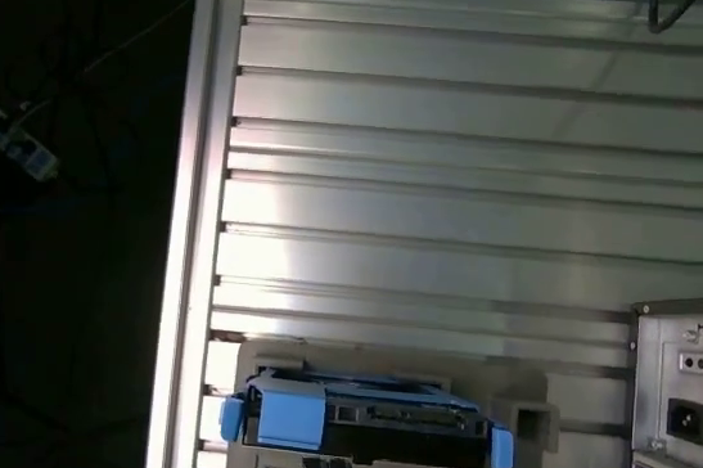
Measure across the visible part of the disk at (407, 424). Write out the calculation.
Actual span ≈ 11.3 cm
Opposite edges: (223, 406), (510, 434)
Apparent span = √((510 - 223)² + (434 - 406)²) = 288 px
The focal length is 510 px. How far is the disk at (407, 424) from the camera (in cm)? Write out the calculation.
Distance = focal length · actual span / apparent span = 510 · 11.3 / 288 = 20.0 cm
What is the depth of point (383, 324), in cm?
36.4
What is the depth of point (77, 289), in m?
1.21
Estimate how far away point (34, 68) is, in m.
1.25
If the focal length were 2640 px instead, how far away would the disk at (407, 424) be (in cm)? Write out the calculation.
Distance = focal length · actual span / apparent span = 2640 · 11.3 / 288 = 103.6 cm
